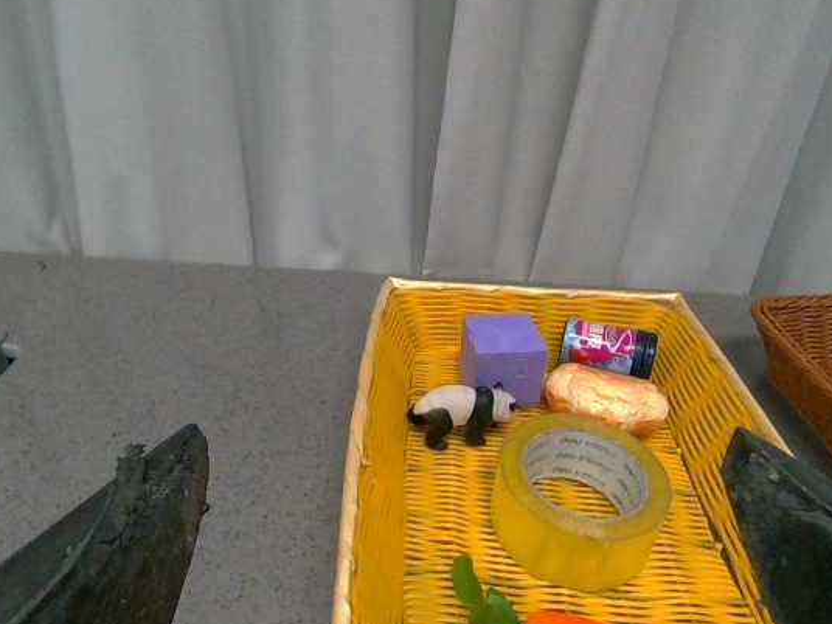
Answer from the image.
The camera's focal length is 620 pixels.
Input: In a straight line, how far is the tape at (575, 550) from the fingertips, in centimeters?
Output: approx. 30.2cm
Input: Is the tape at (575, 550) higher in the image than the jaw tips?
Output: no
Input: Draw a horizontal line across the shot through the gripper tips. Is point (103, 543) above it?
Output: no
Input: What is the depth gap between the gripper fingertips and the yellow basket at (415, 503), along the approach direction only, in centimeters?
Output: approx. 24.1cm
